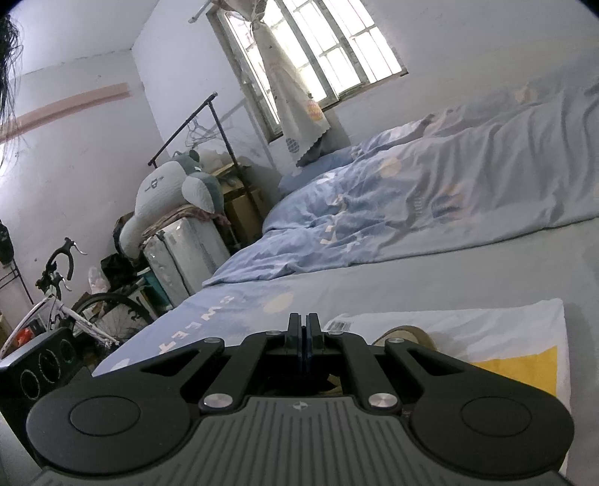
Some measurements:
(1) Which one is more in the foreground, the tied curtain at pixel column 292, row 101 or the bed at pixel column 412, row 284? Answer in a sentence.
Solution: Weighing the tied curtain at pixel column 292, row 101 against the bed at pixel column 412, row 284 for camera distance, the nearer is the bed.
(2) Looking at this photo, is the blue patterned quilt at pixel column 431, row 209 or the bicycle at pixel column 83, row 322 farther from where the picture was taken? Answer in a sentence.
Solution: Of the pair the blue patterned quilt at pixel column 431, row 209 and the bicycle at pixel column 83, row 322, the one farther out is the bicycle.
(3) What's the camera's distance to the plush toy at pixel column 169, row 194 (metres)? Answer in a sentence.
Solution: The z-distance from the camera to the plush toy at pixel column 169, row 194 is 1.42m.
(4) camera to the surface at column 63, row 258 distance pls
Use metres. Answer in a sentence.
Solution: From where the picture was taken, the surface at column 63, row 258 is about 1.33m away.
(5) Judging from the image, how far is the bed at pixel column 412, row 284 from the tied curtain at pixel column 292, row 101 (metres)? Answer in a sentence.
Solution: Taking depth into account, the bed at pixel column 412, row 284 and the tied curtain at pixel column 292, row 101 are 1.21m apart.
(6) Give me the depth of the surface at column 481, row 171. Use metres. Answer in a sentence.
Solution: As far as I can tell, the surface at column 481, row 171 is 0.61m from the camera.
